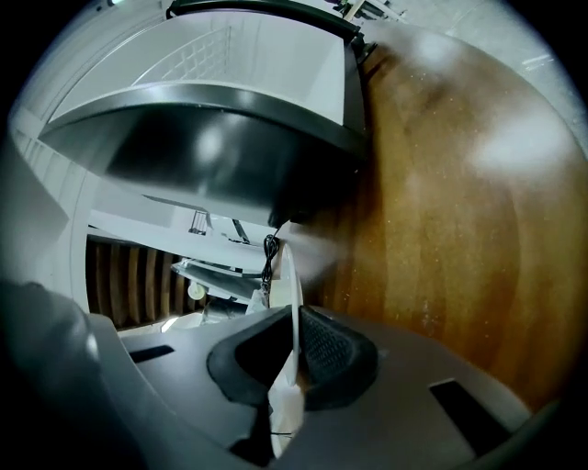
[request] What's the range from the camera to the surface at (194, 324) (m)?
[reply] It's about 3.33 m away.
